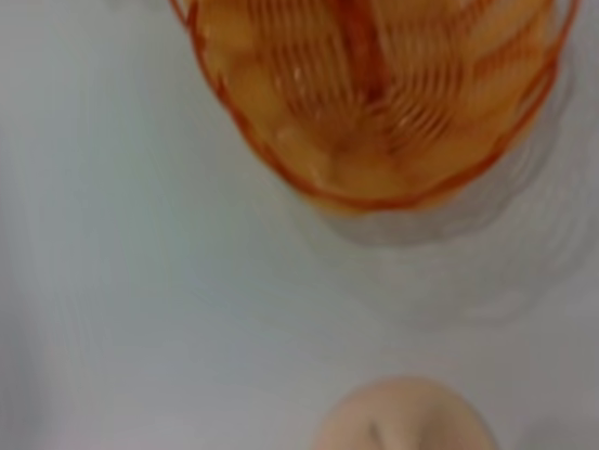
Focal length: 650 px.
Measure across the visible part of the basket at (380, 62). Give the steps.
Real size: about 12.2 cm
Opposite edges: (203, 72), (556, 72)
Size in the image = 556 - 203 = 353 px
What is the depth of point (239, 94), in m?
0.236
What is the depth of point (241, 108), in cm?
23.2
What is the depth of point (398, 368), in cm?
24.6
